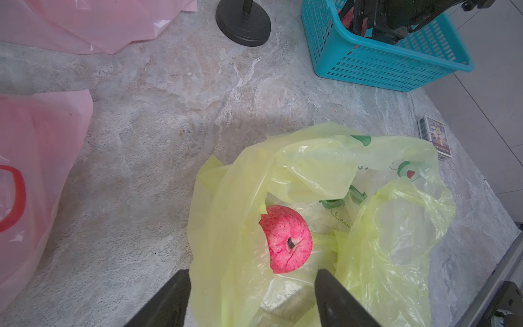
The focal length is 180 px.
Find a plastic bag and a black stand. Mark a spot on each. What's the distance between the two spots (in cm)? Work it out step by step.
Plastic bag: pixel (385, 279), depth ≈ 20.5 cm
Black stand: pixel (242, 19), depth ≈ 35.0 cm
Difference across the image ≈ 42.1 cm
Depth difference = 35.0 - 20.5 = 14.5 cm
Straight-line distance = √(difference across the image² + depth difference²) = √(42.1² + 14.5²) = 44.5 cm
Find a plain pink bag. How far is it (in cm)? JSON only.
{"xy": [75, 26], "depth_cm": 21.4}
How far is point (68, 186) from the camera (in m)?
0.206
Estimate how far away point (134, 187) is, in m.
0.225
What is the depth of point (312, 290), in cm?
24.7
